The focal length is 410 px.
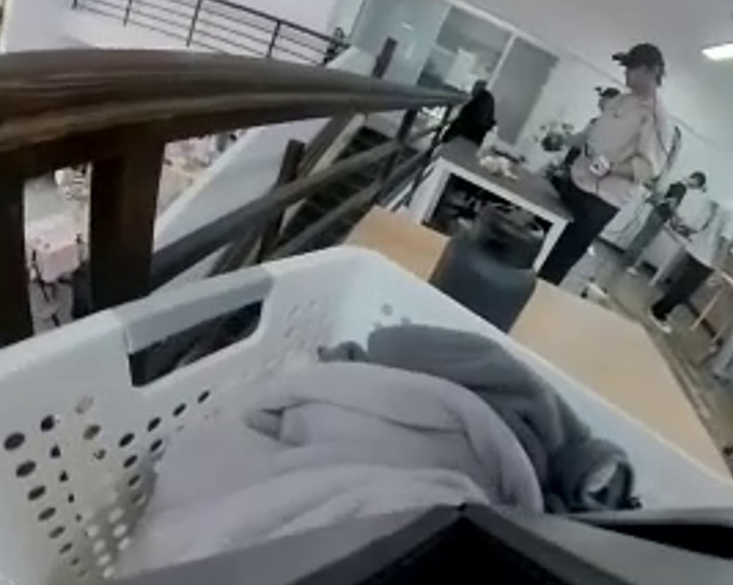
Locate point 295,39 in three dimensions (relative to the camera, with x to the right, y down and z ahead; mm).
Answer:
(-1091, -3490, 5392)

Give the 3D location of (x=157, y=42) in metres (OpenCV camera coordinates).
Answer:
(-3.291, -3.758, 5.727)

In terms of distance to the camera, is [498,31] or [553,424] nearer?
[553,424]

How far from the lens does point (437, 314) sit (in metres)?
0.262

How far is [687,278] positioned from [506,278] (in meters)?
4.162

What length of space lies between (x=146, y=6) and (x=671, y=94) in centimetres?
759.7

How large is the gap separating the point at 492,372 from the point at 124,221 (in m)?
0.374

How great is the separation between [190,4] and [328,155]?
336.5 centimetres

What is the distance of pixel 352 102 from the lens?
811 millimetres

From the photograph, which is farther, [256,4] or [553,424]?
[256,4]

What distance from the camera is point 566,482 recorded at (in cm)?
18.1

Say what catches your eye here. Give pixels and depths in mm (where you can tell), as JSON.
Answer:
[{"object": "basket wall", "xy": [48, 435]}, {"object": "wooden handrail", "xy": [130, 102], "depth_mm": 309}]

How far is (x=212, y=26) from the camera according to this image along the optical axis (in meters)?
5.463

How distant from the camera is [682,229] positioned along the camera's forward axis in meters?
3.976

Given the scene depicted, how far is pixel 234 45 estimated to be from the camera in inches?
219.99

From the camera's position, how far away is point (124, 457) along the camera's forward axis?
186mm

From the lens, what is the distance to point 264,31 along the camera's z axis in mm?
5410

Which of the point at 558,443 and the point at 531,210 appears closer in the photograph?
the point at 558,443
